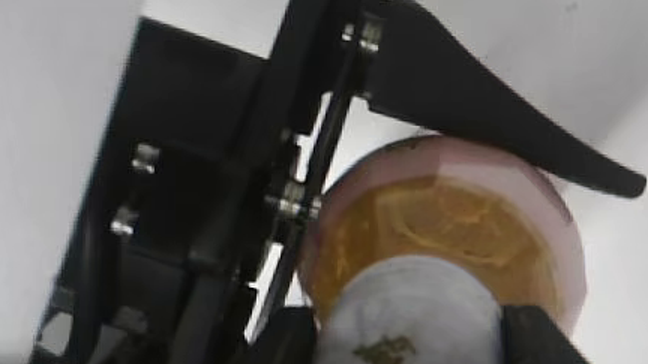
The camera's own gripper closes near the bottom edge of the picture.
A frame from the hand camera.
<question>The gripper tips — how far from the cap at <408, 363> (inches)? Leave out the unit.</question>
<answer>0.6</answer>
